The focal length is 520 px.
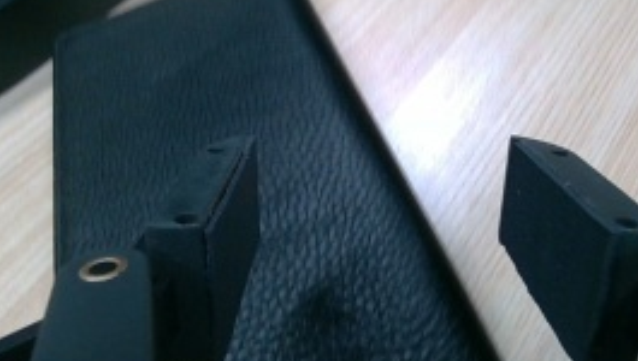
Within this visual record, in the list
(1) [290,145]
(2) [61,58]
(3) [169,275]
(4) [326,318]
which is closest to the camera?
(3) [169,275]

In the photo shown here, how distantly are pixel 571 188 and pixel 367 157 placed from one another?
6.5 cm

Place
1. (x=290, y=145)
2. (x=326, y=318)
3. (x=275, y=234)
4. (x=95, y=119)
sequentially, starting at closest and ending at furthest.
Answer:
(x=326, y=318), (x=275, y=234), (x=290, y=145), (x=95, y=119)

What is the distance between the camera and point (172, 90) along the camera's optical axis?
0.175m

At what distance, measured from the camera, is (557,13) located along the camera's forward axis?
0.177 meters

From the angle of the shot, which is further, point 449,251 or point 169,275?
point 449,251

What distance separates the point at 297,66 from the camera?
0.168 m

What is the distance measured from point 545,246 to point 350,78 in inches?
3.75

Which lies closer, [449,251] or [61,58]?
[449,251]

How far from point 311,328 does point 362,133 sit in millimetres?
61

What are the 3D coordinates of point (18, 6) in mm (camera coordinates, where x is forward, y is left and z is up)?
(196, 114, 66)

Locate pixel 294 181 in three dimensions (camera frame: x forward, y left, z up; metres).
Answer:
(0.136, 0.006, 0.000)

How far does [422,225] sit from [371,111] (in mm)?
53

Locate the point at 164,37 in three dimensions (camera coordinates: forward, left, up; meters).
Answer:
(0.191, 0.057, 0.053)

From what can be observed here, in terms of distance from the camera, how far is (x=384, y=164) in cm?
13.8

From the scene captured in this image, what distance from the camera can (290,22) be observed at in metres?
0.180

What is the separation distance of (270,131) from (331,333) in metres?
0.069

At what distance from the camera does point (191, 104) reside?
0.170 metres

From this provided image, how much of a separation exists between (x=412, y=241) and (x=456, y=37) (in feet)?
0.306

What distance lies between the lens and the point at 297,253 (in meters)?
0.119

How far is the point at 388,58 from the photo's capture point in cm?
18.1

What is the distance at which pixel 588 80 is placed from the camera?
160 millimetres

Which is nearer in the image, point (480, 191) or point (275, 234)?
point (275, 234)
